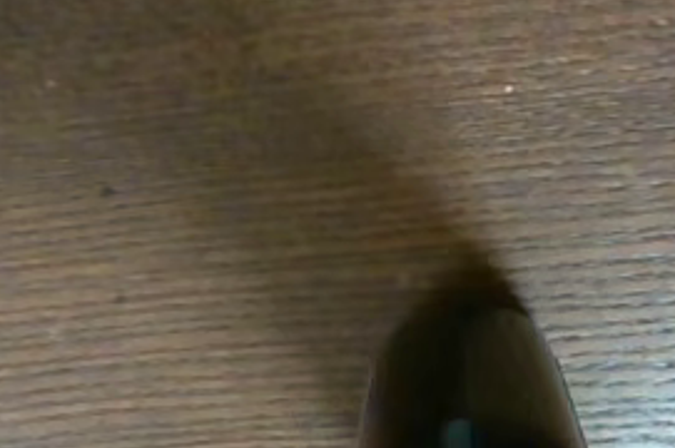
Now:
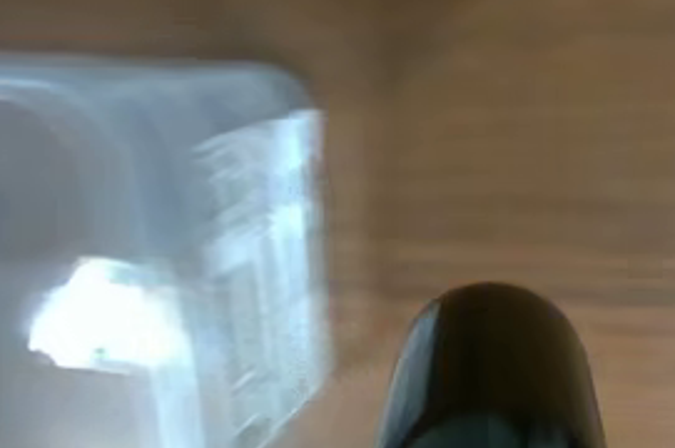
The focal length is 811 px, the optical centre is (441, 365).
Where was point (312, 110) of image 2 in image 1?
out of view
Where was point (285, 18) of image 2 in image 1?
out of view
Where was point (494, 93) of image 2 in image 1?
out of view
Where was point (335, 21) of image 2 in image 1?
out of view
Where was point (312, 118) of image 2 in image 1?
out of view
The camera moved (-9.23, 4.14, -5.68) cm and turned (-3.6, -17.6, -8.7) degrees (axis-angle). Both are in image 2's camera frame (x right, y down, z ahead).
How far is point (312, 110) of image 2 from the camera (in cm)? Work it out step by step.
Match in image 1: out of view, so can't triangulate
Depth ≈ 25.0 cm
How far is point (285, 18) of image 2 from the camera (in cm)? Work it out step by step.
Match in image 1: out of view, so can't triangulate
Depth ≈ 24.1 cm
